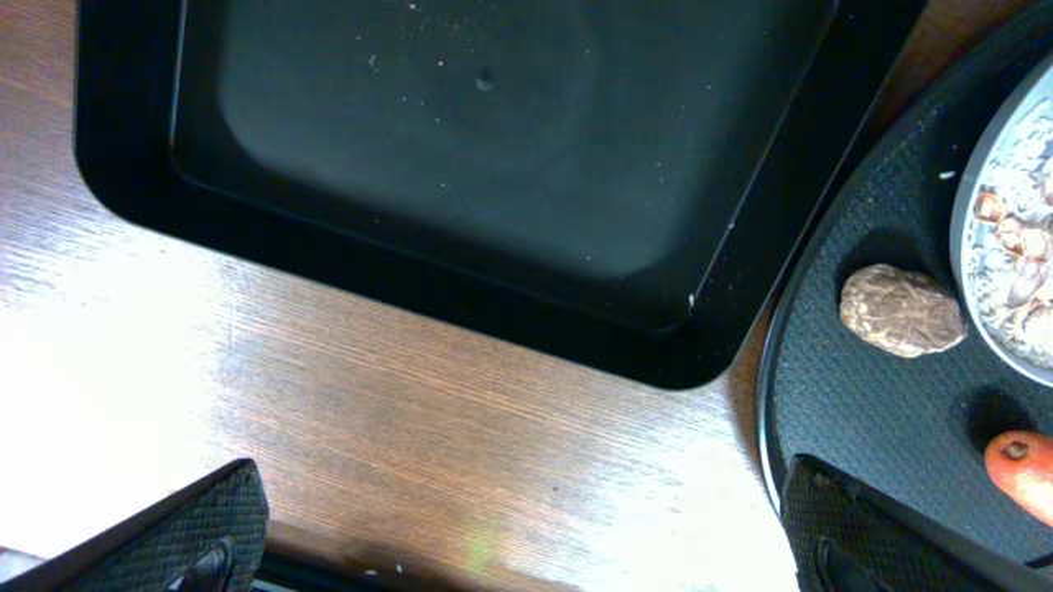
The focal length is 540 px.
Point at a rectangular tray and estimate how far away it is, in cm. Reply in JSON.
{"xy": [538, 166], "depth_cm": 23.3}
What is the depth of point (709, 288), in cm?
24.6
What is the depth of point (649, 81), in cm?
22.0
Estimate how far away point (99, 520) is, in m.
0.312
